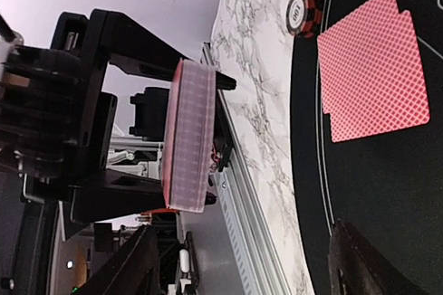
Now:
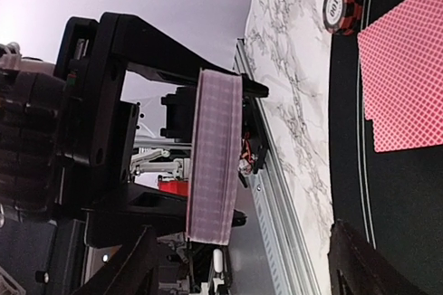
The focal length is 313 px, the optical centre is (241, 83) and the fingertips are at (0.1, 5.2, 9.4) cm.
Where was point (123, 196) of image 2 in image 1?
[103, 179]
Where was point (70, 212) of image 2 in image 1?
[56, 190]
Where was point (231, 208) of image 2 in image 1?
[204, 188]
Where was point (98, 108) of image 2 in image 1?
[87, 93]
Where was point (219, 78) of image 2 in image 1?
[196, 66]
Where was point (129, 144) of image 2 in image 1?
[106, 131]
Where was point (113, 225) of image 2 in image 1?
[96, 199]
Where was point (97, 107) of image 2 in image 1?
[86, 92]
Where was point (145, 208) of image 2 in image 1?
[126, 186]
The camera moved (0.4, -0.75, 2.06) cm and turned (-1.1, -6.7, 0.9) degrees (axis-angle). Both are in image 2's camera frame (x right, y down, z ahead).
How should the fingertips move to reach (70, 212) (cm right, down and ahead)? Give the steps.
Same point in image 1: (56, 190)
Lens distortion: too large to triangulate
Depth by eye ≈ 12.7 cm
Right of the camera ≈ -8.3 cm
Down from the camera ≈ 6.3 cm
Offset = (right, down, depth) - fingertips = (-8.3, 6.3, 12.7) - (0.1, 5.2, 9.4) = (-8.4, 1.1, 3.3) cm
Is that point where the fingertips would close? no
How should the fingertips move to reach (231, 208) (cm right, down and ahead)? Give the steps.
Same point in image 1: (204, 188)
Lens distortion: too large to triangulate
Depth by eye ≈ 10.3 cm
Right of the camera ≈ -0.4 cm
Down from the camera ≈ 4.4 cm
Offset = (right, down, depth) - fingertips = (-0.4, 4.4, 10.3) - (0.1, 5.2, 9.4) = (-0.5, -0.8, 0.9) cm
Is that point where the fingertips would close? maybe
